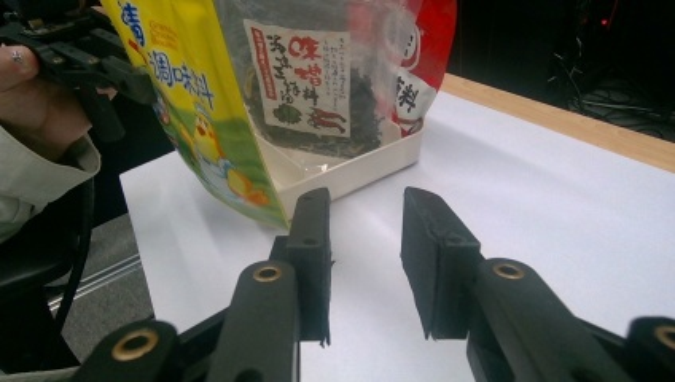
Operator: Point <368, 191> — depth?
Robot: roughly 40.8 cm
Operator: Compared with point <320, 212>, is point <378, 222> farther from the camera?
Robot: yes
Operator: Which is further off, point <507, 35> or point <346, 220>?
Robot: point <507, 35>
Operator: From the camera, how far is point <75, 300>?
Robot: roughly 122.6 cm
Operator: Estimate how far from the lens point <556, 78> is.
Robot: roughly 157.8 cm
